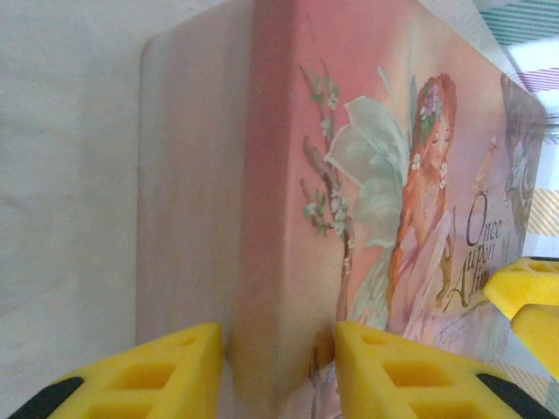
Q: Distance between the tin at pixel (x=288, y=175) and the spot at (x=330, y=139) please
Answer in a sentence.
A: The distance separating the tin at pixel (x=288, y=175) and the spot at (x=330, y=139) is roughly 1.5 cm.
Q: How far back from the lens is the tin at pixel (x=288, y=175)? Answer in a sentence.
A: Measured from the camera, the tin at pixel (x=288, y=175) is 7.0 cm away.
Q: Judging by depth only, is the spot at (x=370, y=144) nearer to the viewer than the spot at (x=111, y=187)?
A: Yep.
